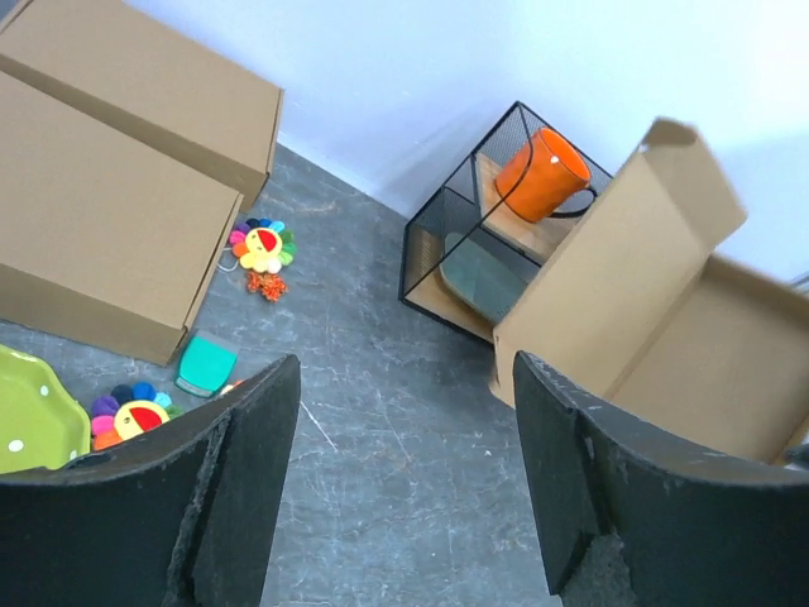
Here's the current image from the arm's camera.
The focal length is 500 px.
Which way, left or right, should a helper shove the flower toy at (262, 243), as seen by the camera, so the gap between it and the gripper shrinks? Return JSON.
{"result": "right"}

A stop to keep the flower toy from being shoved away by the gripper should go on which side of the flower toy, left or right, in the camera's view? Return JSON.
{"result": "left"}

